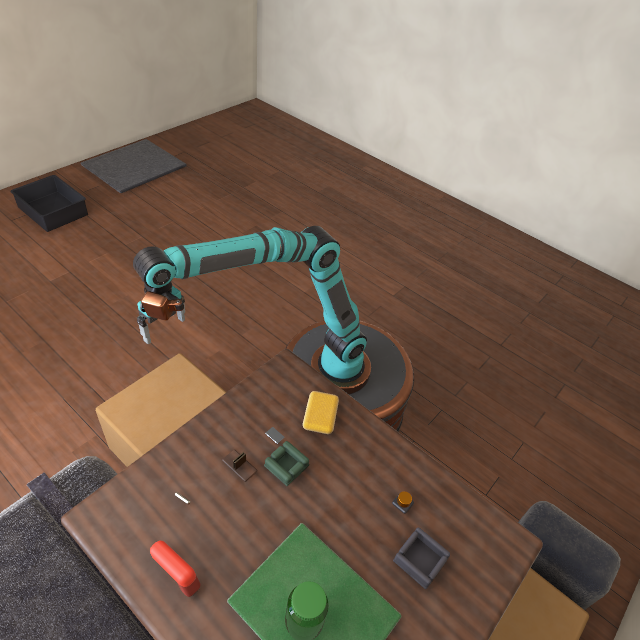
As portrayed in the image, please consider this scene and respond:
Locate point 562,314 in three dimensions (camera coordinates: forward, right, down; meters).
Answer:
(3.404, 1.534, -0.035)

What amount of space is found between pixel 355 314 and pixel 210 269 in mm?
731

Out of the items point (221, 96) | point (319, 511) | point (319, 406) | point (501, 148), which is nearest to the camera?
point (319, 511)

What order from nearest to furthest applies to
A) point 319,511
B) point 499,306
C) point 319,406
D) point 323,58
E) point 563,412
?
point 319,511, point 319,406, point 563,412, point 499,306, point 323,58

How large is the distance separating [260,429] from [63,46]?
3.25 m

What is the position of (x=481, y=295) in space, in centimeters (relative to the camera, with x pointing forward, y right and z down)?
(346.1, 103.9, -15.8)

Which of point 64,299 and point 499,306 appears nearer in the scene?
point 64,299

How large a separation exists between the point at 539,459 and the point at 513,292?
1238 millimetres

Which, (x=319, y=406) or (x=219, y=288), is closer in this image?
(x=319, y=406)

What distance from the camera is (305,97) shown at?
4.77 m

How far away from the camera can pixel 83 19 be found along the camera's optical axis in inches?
141.78

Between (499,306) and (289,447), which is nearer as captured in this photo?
(289,447)

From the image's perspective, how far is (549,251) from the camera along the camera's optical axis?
3.86 metres

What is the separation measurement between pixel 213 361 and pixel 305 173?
2.04 meters

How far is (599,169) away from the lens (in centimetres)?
342.9

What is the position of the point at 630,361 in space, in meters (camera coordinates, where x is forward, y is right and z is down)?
(3.169, 1.829, 0.244)

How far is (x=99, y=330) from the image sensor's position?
296.5 centimetres

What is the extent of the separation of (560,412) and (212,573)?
213.9 cm

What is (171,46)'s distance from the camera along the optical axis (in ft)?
13.79

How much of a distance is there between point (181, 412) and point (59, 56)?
110.01 inches

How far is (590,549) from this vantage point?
6.549 ft

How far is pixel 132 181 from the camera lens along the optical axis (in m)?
3.95

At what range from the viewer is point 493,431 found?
8.973 ft
